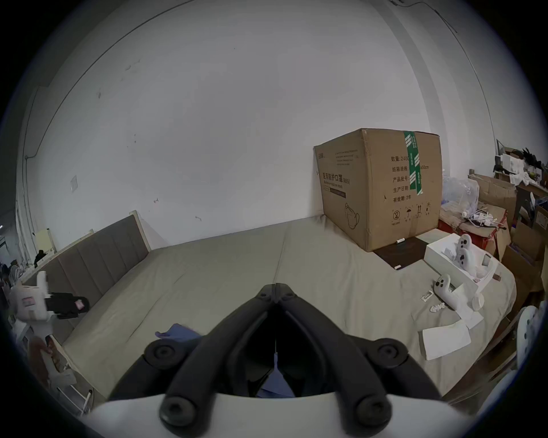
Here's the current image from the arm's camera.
Measured in 3D, the distance from the sheet located at column 222, row 267 to point column 409, row 210 is 0.901 m.
In this image, the depth of point column 213, row 100 is roughly 0.884 m.
The distance between the lens and the sheet located at column 222, row 267 is 0.721 m.
Looking through the camera, the box located at column 379, row 188 is about 0.526 m away.
Between the shirt located at column 178, row 330 and point column 280, row 270, the object deeper in the scene is point column 280, row 270.
Relative to the camera, point column 330, row 287 sits at a depth of 0.475 m.
The depth of point column 264, row 99 is 0.912 m.
